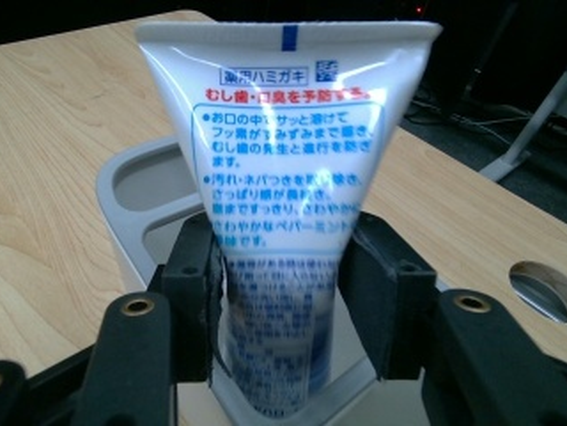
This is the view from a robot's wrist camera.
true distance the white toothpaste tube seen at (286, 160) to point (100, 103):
34.6 cm
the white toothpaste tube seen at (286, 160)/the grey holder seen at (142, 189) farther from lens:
the grey holder
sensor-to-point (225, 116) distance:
8.0 cm
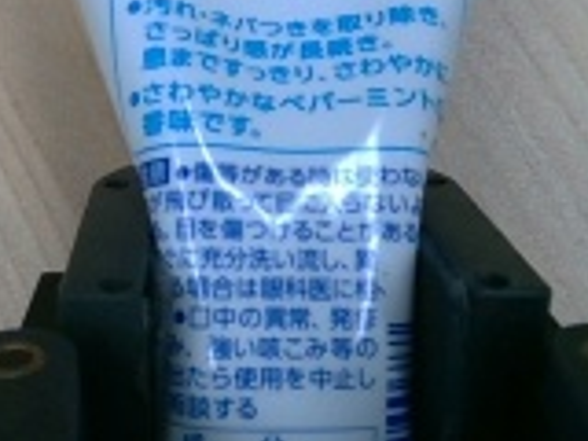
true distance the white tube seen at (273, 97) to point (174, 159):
1.2 cm
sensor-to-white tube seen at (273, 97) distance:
8.0 cm
